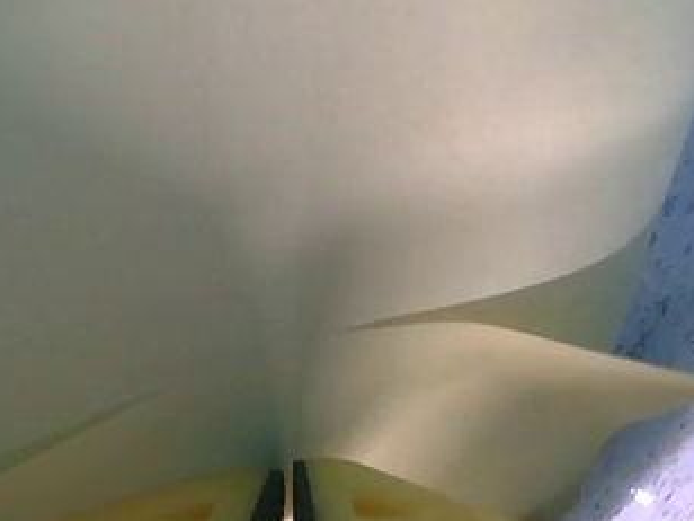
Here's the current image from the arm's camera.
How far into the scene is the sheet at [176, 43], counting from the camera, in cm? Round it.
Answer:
6 centimeters
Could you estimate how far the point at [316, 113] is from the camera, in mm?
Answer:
74 millimeters
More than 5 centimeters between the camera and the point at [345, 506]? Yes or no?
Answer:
yes
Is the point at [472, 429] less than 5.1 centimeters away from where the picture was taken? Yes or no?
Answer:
no
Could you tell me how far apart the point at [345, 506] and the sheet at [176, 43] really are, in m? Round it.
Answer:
0.04 meters
